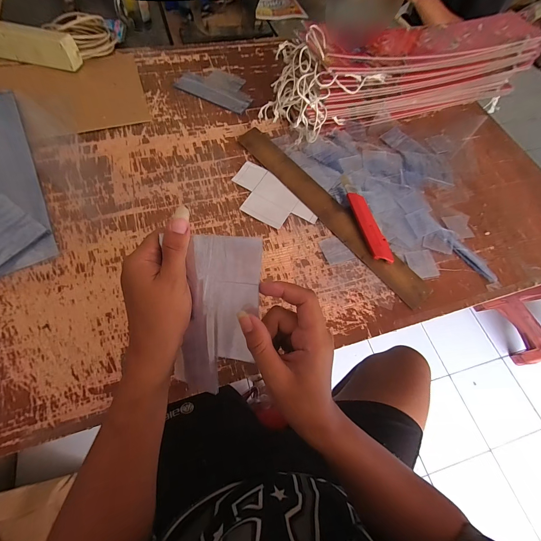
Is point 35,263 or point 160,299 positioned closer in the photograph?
point 160,299

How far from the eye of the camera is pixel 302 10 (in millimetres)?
812

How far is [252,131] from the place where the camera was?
528 millimetres

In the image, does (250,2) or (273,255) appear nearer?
(273,255)

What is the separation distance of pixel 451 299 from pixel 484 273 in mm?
81

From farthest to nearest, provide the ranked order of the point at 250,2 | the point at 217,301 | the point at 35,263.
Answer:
the point at 250,2
the point at 35,263
the point at 217,301

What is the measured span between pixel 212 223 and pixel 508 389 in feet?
5.335

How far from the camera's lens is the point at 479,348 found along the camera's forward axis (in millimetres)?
1408

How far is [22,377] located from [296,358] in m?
0.353

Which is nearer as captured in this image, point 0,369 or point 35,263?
point 0,369

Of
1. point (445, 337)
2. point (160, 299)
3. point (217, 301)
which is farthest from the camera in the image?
point (445, 337)

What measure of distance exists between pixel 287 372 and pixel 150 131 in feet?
1.706

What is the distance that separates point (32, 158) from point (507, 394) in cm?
191.8

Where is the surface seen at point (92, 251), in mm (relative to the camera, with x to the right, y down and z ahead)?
(-278, -30, 400)

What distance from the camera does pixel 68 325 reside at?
1.160ft

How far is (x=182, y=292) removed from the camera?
252 millimetres

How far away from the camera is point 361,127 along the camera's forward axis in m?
0.573

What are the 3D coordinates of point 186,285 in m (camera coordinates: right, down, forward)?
(-0.085, 0.015, 0.262)

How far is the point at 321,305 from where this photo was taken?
0.412m

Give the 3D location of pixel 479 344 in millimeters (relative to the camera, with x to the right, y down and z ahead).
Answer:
(1057, 377, 1413)

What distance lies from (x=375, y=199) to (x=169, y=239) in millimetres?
383

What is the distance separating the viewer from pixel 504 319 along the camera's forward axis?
1.377m

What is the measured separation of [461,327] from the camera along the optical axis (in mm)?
1447
